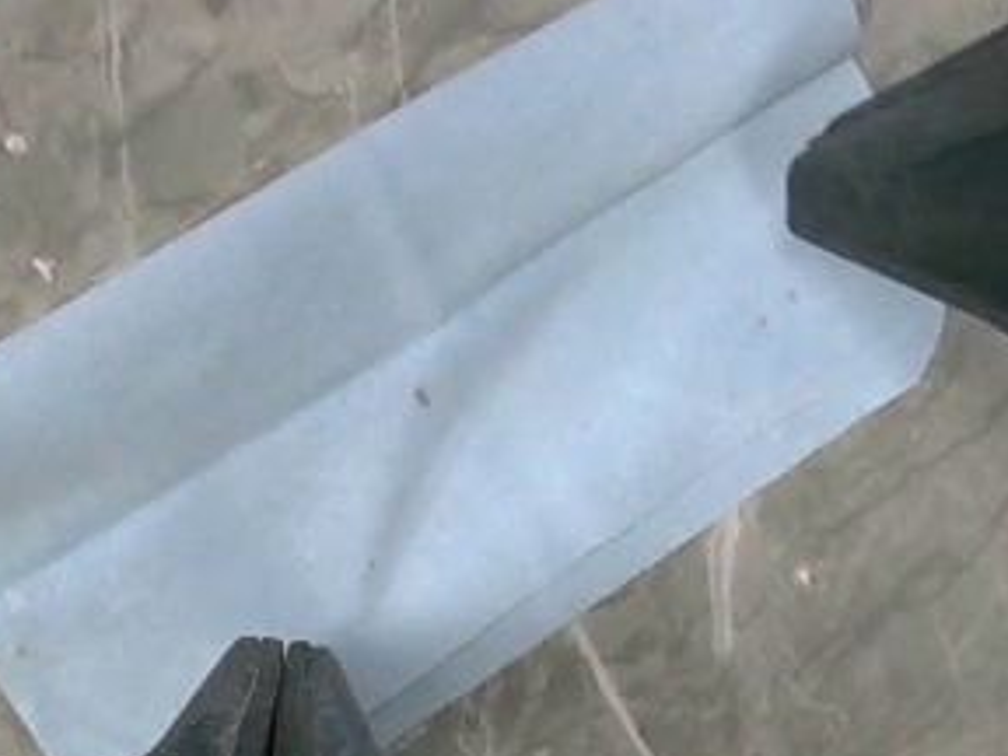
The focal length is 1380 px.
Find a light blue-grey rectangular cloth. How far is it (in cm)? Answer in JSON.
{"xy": [411, 404], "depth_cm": 17.5}
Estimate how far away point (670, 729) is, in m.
0.188
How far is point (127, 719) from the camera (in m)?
0.171
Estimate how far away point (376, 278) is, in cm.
17.3
